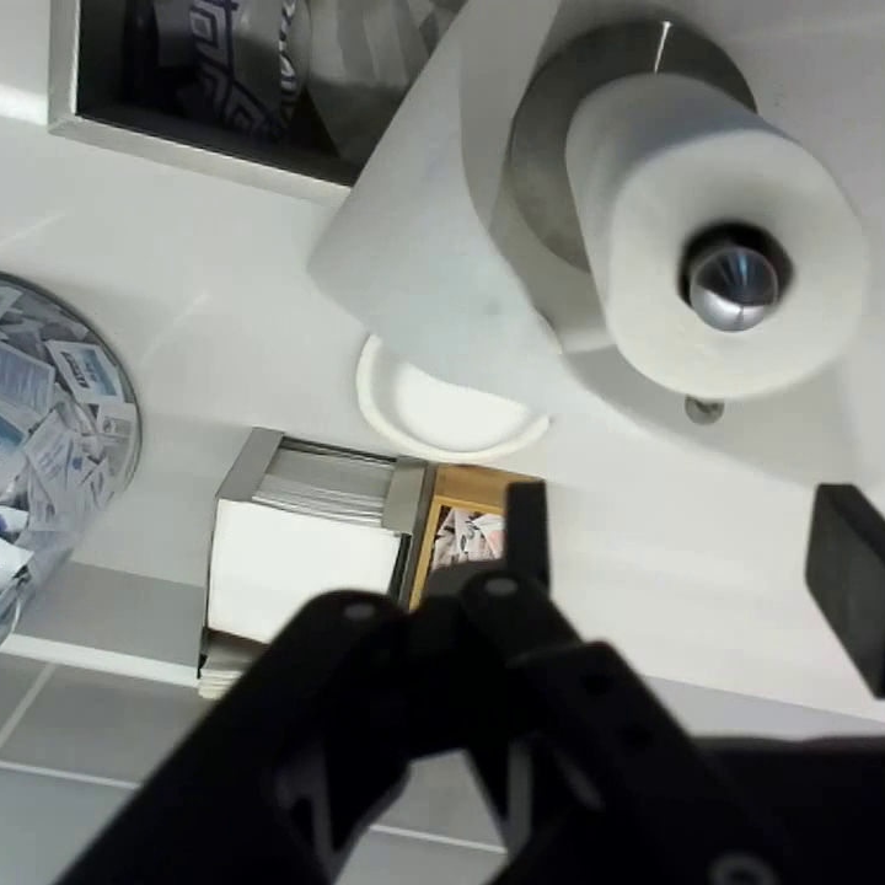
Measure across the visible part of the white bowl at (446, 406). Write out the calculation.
Real size ~ 13.4 cm
Edges: (354, 377), (514, 452)
Size in pixels = sqrt((514 - 354)**2 + (452 - 377)**2) = 177 px
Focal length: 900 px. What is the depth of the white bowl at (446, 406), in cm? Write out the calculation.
Depth = focal length * real size / size in pixels = 900 * 13.4 / 177 = 68.1 cm
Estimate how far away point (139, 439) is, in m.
0.70
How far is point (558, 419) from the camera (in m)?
0.71
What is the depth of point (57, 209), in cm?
63.1
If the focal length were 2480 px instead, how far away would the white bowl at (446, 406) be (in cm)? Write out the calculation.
Depth = focal length * real size / size in pixels = 2480 * 13.4 / 177 = 187.8 cm
